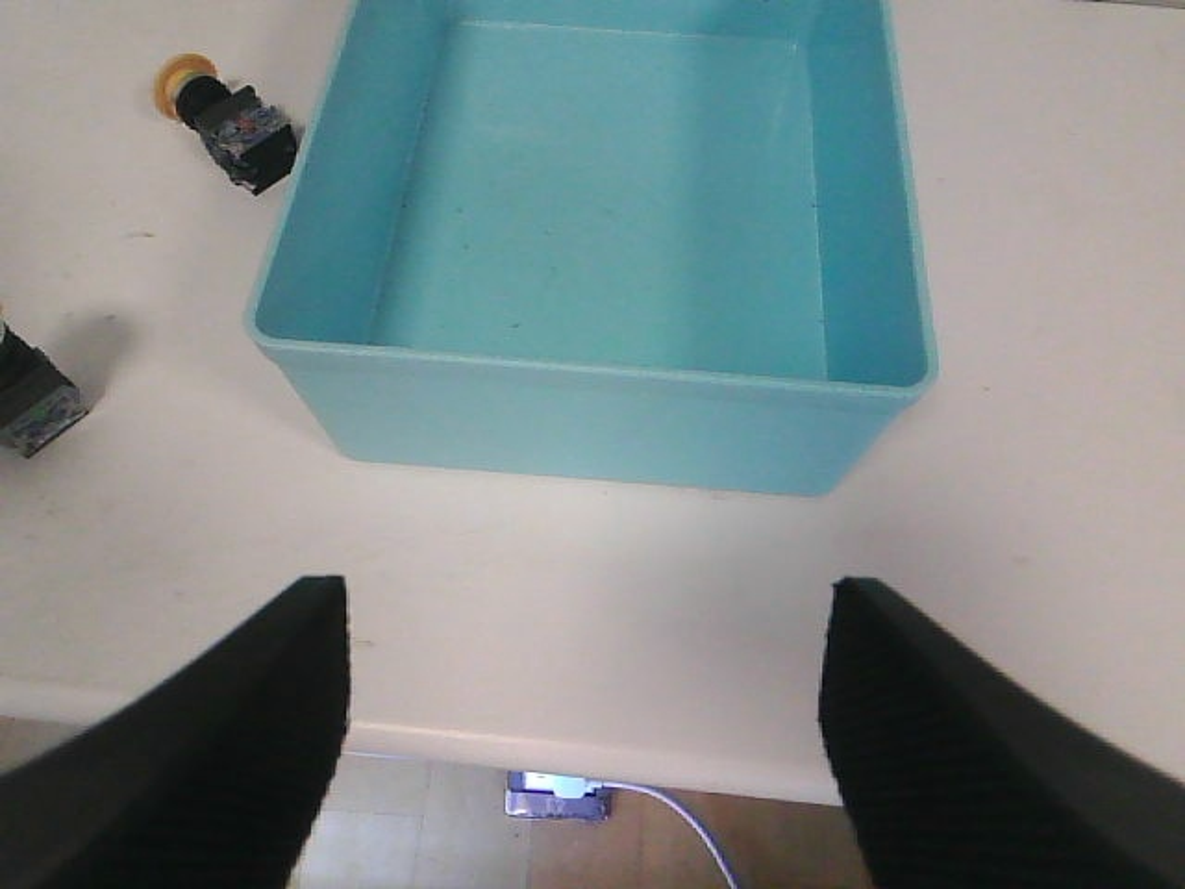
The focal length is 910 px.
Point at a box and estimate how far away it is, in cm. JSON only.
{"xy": [598, 239], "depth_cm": 46.3}
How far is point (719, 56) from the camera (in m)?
0.530
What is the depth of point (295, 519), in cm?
39.2
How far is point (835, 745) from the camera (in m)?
0.112
